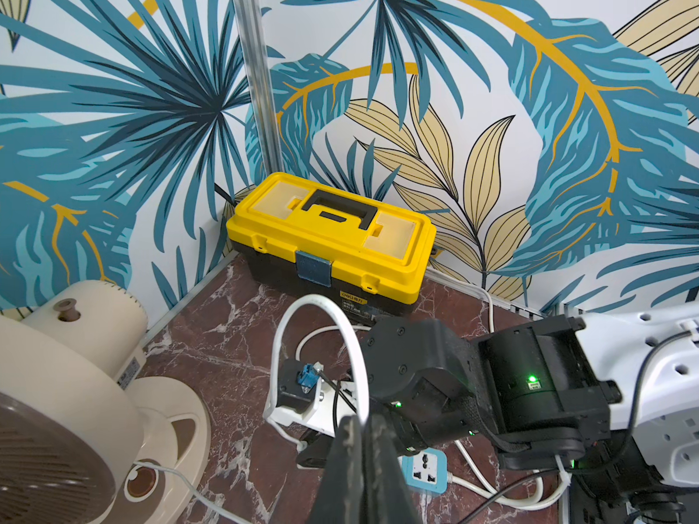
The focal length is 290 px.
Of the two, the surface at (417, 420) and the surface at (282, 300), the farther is the surface at (282, 300).
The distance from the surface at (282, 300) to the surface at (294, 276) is 9.0 centimetres.
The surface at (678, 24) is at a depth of 32.6 centimetres.
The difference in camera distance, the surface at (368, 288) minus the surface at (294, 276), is -8.2 centimetres.
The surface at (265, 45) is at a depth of 58.4 centimetres.
